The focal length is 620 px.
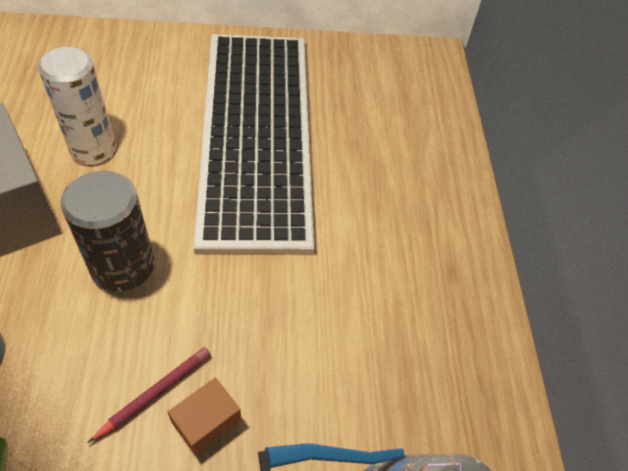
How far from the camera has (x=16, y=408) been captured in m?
0.579

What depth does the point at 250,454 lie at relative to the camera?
1.863 ft

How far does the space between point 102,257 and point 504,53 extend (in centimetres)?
167.5

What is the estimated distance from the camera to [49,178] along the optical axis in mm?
731

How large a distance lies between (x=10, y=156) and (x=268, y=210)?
0.866 ft

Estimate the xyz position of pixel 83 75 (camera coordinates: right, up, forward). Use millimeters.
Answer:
(-234, 163, 644)

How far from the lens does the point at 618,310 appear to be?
1429mm

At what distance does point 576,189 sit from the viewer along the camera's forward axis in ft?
5.363

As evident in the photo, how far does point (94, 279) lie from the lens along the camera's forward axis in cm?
64.1

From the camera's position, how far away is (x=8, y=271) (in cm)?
65.8

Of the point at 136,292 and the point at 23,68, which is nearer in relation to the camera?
the point at 136,292

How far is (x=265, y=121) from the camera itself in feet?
2.569

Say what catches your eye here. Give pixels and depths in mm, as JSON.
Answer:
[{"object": "keyboard", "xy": [255, 149], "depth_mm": 759}, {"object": "can", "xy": [109, 230], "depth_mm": 562}, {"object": "marker", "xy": [152, 392], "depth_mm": 583}]

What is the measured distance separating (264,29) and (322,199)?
1.047ft

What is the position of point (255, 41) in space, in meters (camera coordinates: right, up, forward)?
(-0.081, 0.269, 0.868)

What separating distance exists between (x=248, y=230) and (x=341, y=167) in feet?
0.513

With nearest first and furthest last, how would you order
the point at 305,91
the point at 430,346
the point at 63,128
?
the point at 430,346
the point at 63,128
the point at 305,91

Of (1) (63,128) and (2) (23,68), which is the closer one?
(1) (63,128)
